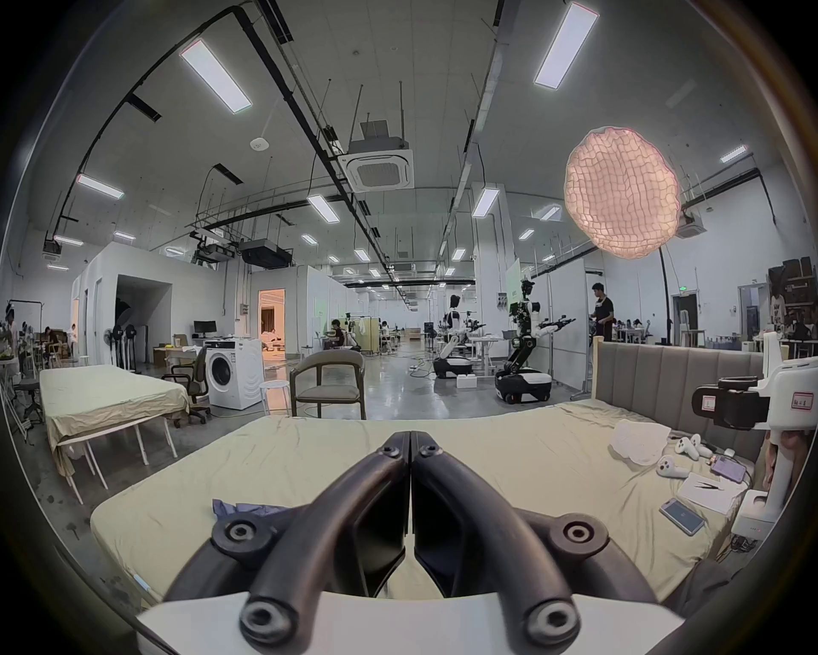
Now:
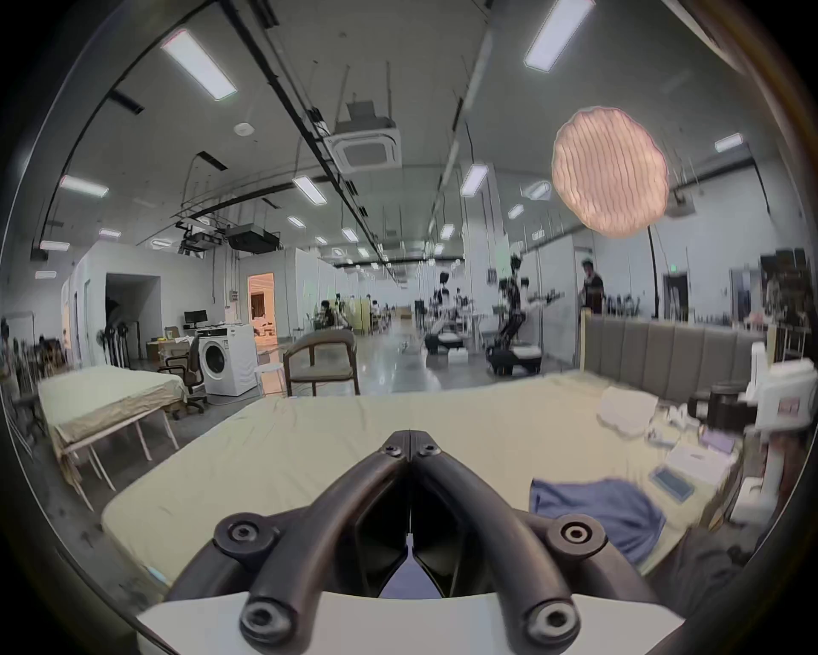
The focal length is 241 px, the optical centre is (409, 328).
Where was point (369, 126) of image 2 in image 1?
[382, 146]
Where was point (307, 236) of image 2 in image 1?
[320, 254]
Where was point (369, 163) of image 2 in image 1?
[382, 184]
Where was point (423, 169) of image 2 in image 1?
[435, 190]
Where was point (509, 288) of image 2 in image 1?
[520, 313]
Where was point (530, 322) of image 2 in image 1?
[540, 347]
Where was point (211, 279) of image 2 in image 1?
[222, 290]
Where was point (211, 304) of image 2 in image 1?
[221, 315]
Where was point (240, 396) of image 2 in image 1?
[244, 410]
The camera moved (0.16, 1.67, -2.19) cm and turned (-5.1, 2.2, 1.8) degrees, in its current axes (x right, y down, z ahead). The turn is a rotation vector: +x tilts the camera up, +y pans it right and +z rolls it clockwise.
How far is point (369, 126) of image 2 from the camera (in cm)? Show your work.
In image 1: (382, 146)
Lens distortion: too large to triangulate
Depth by eye ≈ 247.1 cm
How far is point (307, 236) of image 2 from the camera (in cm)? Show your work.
In image 1: (320, 254)
Lens distortion: too large to triangulate
Depth by eye ≈ 792.3 cm
